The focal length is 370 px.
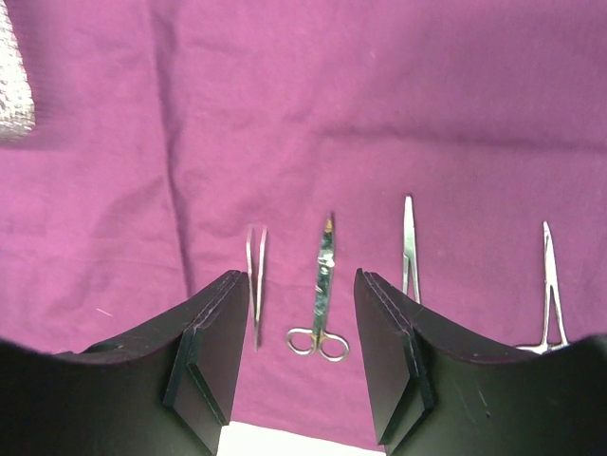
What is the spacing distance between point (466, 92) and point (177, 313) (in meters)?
0.195

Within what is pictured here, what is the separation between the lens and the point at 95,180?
0.954 feet

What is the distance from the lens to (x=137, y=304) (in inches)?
13.36

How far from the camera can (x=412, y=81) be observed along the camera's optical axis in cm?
21.3

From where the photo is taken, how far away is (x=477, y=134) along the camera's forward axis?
217 mm

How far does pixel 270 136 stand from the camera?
0.245 meters

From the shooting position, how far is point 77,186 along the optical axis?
0.297 meters

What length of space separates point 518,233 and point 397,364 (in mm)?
192

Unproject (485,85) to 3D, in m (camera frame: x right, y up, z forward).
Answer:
(0.102, 0.078, 0.205)

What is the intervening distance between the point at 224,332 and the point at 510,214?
201mm

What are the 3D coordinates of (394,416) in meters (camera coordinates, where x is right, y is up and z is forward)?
(0.022, -0.046, 0.089)

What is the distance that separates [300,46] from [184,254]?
180 mm

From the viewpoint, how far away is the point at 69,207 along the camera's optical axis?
30.8cm

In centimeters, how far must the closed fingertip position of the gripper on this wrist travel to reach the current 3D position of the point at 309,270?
13.4

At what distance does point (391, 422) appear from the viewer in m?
0.093

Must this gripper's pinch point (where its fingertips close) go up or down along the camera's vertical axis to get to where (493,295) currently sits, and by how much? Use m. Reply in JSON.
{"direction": "down", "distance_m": 0.029}

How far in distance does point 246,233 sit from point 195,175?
56 millimetres

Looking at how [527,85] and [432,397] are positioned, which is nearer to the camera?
[432,397]

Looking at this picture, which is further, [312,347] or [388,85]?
[312,347]

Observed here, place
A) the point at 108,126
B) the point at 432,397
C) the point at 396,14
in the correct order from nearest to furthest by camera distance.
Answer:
the point at 432,397 → the point at 396,14 → the point at 108,126

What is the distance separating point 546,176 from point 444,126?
0.067 metres

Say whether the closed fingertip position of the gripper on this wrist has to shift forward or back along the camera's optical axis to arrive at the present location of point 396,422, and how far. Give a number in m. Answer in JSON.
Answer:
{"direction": "back", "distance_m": 0.062}

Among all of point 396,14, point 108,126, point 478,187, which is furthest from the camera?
point 108,126

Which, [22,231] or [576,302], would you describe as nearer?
[576,302]

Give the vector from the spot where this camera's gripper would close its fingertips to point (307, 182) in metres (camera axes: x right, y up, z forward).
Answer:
(0.007, 0.048, 0.104)

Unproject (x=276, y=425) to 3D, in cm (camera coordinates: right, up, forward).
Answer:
(-2.5, -19.7, 37.0)

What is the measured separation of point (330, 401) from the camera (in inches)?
13.31
